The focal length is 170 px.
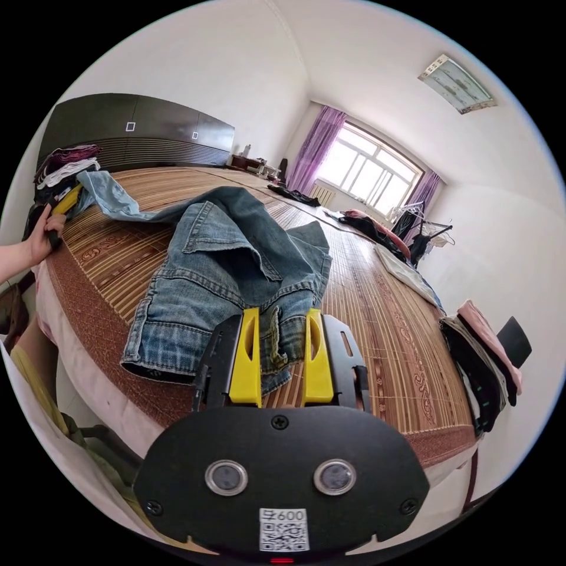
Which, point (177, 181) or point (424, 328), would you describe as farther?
point (177, 181)

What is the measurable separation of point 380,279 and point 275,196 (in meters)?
0.993

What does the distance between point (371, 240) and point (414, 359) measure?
43.13 inches

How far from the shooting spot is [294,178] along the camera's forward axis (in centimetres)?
428.8

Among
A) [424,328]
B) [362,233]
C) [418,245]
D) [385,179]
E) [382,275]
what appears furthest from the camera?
[385,179]

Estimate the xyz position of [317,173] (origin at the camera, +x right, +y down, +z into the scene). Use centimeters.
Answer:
(95.8, -342.2, 408.1)

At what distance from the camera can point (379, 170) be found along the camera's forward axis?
373.3 cm

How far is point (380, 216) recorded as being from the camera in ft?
14.320

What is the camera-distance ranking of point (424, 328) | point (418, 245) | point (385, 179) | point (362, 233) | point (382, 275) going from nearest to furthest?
point (424, 328) < point (382, 275) < point (362, 233) < point (418, 245) < point (385, 179)

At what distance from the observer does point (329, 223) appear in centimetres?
116.0

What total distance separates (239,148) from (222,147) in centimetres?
59.0

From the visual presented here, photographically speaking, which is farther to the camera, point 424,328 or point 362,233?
point 362,233

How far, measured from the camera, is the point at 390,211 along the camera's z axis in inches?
163.90

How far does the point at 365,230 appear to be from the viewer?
4.255 ft

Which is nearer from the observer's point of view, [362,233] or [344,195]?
[362,233]

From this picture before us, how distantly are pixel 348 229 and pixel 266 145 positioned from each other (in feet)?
10.893

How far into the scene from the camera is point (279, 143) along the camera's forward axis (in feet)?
10.958

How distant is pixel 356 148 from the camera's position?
11.693 feet

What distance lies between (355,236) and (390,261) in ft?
1.118

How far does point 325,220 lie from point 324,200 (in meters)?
4.101

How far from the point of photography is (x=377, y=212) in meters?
4.362

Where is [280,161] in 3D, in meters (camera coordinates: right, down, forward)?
(-0.104, -3.880, 4.109)

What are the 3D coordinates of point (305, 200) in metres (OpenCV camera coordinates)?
(0.208, -0.917, 1.531)
